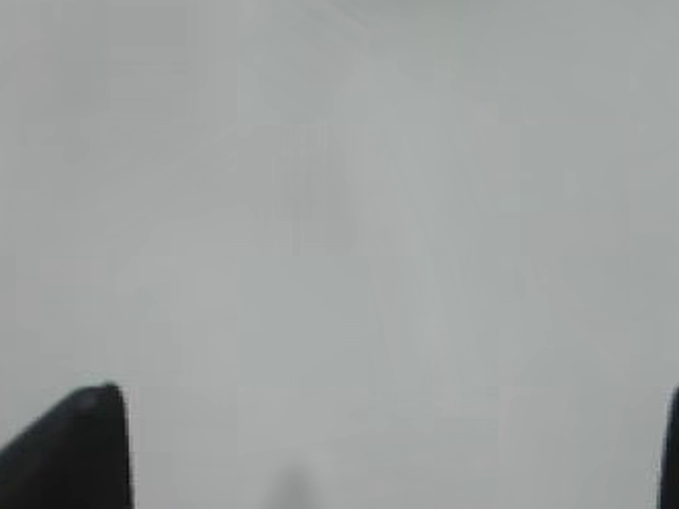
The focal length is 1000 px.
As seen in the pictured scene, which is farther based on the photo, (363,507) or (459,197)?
(459,197)

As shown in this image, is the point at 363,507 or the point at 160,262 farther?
the point at 160,262

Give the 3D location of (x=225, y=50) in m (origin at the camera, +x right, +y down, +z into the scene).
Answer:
(-0.042, -0.076, 0.372)

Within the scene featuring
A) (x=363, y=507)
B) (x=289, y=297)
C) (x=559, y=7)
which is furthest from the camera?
(x=559, y=7)

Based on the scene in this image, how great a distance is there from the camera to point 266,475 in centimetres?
28.9

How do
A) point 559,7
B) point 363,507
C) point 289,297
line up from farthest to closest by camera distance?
point 559,7, point 289,297, point 363,507

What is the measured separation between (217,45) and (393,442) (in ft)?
0.55

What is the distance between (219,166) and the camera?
345mm

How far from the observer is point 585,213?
0.33 m

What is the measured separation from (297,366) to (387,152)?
0.282ft

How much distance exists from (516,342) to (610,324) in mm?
30

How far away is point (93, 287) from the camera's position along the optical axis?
1.053 ft

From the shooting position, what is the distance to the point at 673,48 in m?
0.37

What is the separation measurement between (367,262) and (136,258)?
0.07 m

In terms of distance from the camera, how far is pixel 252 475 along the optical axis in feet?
0.95

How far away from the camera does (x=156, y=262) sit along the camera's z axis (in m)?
0.33

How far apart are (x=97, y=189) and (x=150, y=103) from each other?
0.130 ft

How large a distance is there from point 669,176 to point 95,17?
0.720ft

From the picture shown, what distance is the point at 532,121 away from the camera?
35.5cm

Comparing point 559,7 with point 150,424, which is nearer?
point 150,424

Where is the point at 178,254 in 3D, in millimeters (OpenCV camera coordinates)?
(-52, 0, 327)

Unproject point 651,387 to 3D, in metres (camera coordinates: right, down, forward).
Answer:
(0.093, 0.039, 0.302)

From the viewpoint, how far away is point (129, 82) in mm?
364
